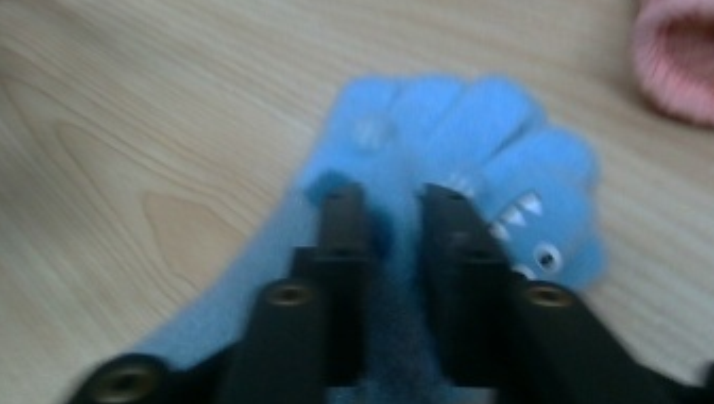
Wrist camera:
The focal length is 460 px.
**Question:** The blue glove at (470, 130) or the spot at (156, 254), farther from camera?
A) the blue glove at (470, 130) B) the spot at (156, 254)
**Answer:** B

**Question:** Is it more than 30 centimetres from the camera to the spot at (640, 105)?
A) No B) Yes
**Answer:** A

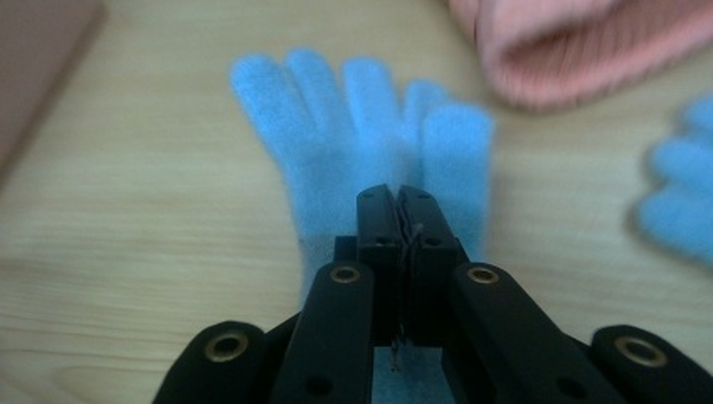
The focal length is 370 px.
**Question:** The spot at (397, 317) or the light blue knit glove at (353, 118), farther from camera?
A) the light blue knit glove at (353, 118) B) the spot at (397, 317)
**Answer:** A

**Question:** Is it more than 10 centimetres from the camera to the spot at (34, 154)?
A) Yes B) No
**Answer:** A

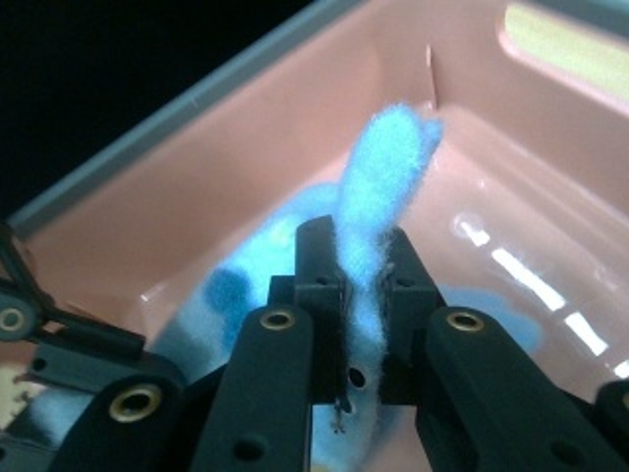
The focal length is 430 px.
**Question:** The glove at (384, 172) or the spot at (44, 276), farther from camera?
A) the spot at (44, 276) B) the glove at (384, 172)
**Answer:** A

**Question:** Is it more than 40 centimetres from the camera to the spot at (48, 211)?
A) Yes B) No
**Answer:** B

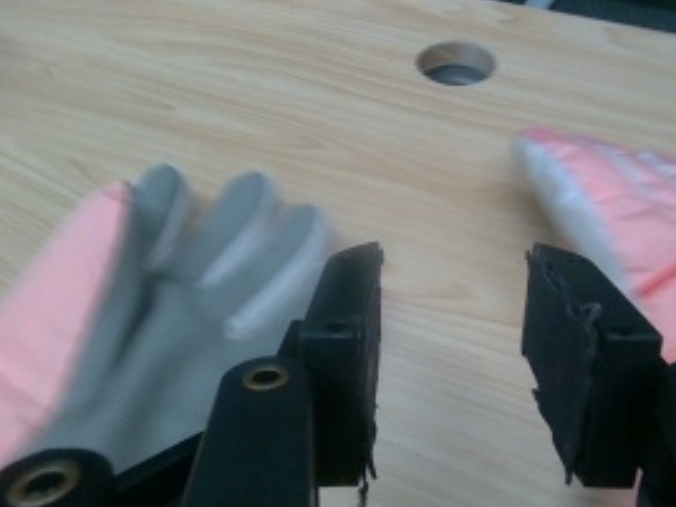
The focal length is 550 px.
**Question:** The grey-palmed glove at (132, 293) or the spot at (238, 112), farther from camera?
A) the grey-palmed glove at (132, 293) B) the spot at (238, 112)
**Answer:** B

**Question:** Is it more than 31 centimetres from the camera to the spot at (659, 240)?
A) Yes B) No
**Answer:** B

